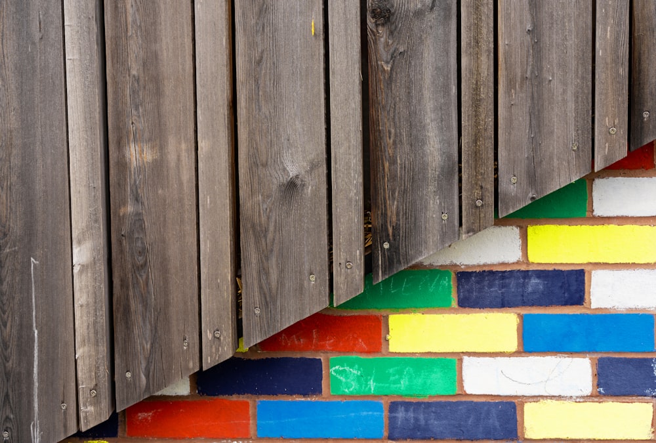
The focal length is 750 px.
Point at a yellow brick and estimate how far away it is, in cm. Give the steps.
Position in the image: (452, 333)
Endpoints: (389, 333), (515, 332)
Size in the image = √((515 − 389)² + (333 − 332)²) = 126 px
Physical size ≈ 21.2 cm
Distance from the camera = focal length × physical size ÷ size in the image = 750 × 21.2 ÷ 126 = 126.2 cm
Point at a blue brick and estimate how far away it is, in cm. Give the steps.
Position in the image: (521, 289)
Endpoints: (458, 290), (584, 286)
Size in the image = √((584 − 458)² + (290 − 286)²) = 126 px
Physical size ≈ 21.1 cm
Distance from the camera = focal length × physical size ÷ size in the image = 750 × 21.1 ÷ 126 = 125.6 cm
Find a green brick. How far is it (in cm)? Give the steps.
Position in the image: (393, 376)
Endpoints: (330, 376), (456, 377)
Size in the image = √((456 − 330)² + (377 − 376)²) = 126 px
Physical size ≈ 21.3 cm
Distance from the camera = focal length × physical size ÷ size in the image = 750 × 21.3 ÷ 126 = 126.8 cm
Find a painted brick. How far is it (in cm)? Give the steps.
Position in the image: (527, 375)
Endpoints: (462, 374), (591, 377)
Size in the image = √((591 − 462)² + (377 − 374)²) = 129 px
Physical size ≈ 21.6 cm
Distance from the camera = focal length × physical size ÷ size in the image = 750 × 21.6 ÷ 129 = 125.6 cm
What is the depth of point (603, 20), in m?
1.173
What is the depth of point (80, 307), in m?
1.213
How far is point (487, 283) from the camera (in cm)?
126.6
